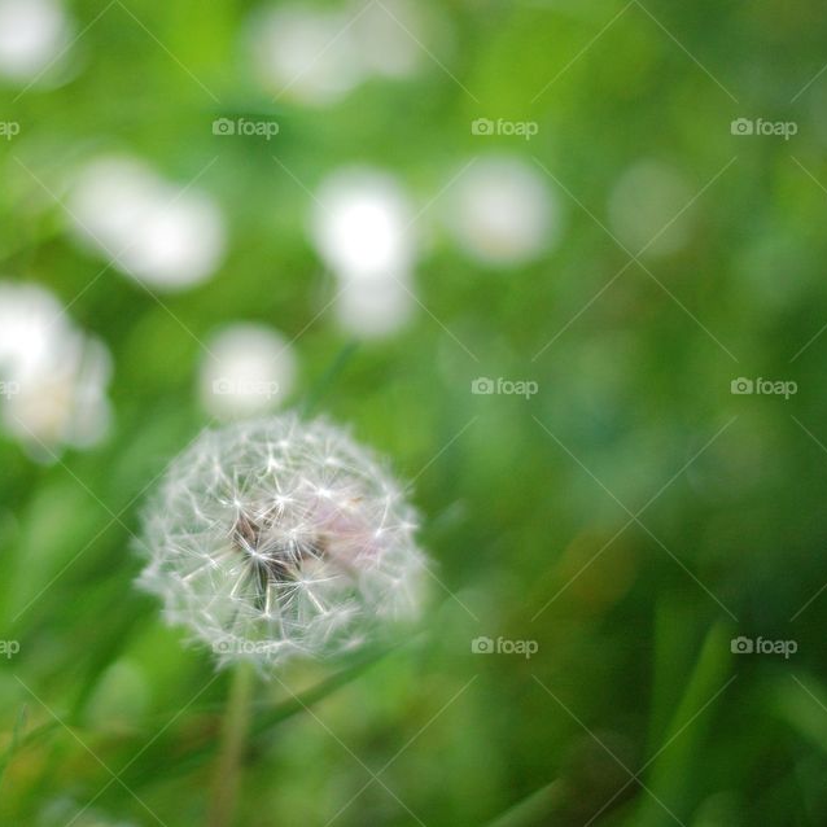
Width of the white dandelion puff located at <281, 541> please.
4.1 centimeters.

